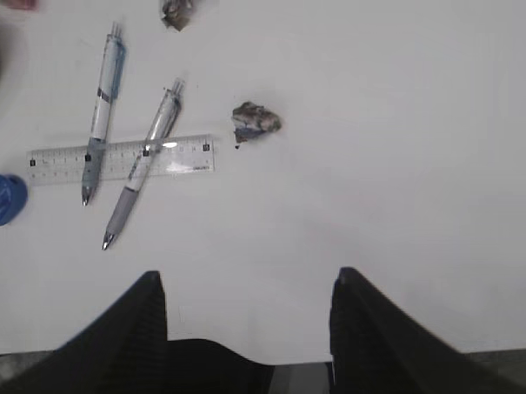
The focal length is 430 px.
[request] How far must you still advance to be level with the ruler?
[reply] 21.7cm
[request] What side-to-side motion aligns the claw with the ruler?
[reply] Left by 4.1cm
